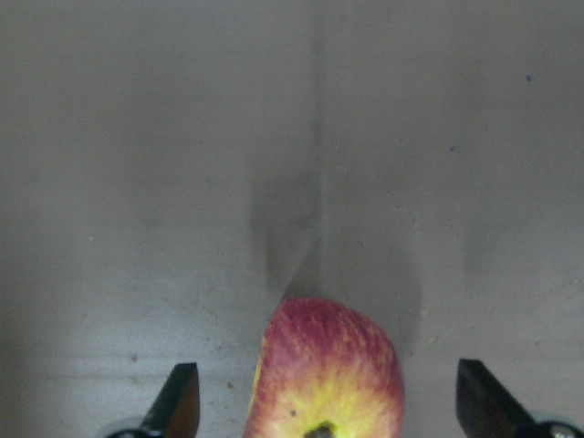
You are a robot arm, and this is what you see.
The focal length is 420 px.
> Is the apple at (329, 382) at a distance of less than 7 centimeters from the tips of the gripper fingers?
Yes.
